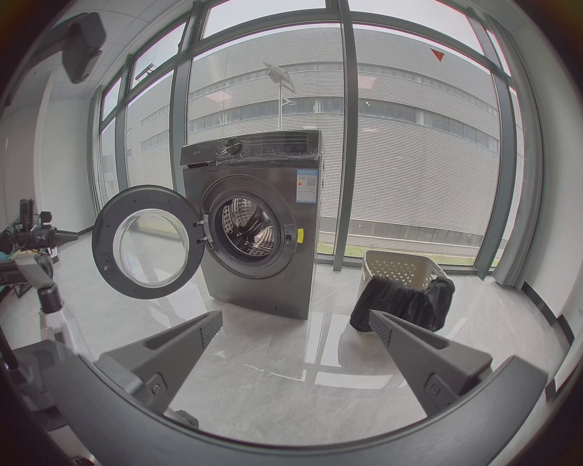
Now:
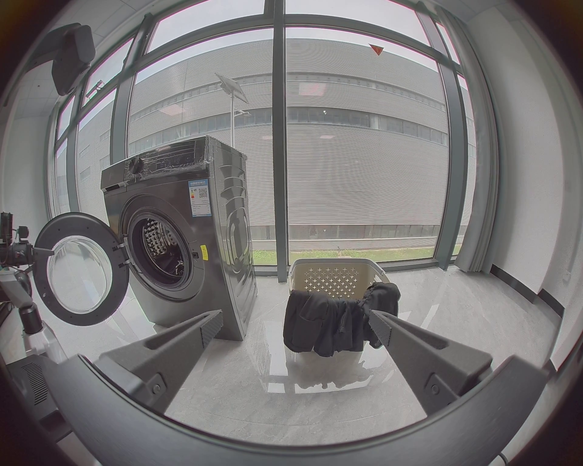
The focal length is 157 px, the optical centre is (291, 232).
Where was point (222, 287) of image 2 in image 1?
[308, 268]
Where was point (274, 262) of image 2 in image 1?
[331, 252]
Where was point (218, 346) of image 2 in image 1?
[283, 323]
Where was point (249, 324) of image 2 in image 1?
[311, 305]
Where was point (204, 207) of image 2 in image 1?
[310, 194]
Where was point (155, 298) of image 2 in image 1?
[228, 275]
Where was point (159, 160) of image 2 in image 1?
[265, 145]
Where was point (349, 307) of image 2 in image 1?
[416, 294]
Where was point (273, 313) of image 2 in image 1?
[331, 297]
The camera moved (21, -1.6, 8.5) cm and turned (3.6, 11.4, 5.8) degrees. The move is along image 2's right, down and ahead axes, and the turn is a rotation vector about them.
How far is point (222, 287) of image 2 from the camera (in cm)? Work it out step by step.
In image 1: (308, 268)
Lens distortion: too large to triangulate
Depth ≈ 52.5 cm
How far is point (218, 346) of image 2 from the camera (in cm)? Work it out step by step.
In image 1: (283, 323)
Lens distortion: too large to triangulate
Depth ≈ 60.5 cm
